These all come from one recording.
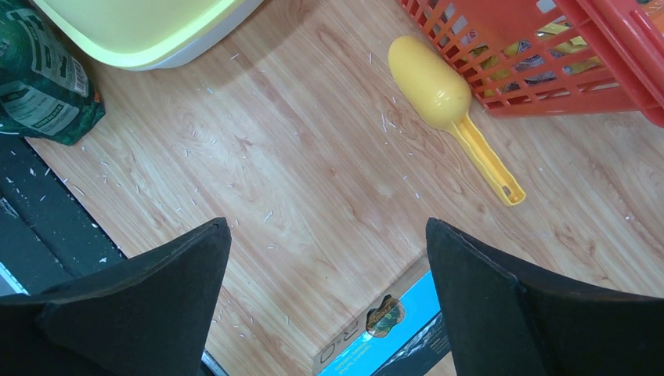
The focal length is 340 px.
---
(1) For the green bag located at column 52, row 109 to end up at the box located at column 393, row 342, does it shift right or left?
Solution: right
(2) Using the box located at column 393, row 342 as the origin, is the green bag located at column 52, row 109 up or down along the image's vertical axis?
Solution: up
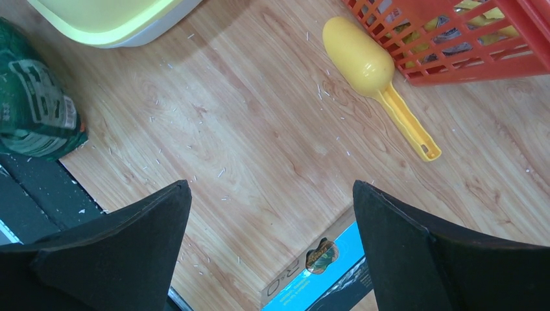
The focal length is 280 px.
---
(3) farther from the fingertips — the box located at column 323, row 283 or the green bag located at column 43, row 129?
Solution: green bag
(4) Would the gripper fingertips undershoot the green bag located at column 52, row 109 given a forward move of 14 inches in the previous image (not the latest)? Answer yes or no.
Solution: No.
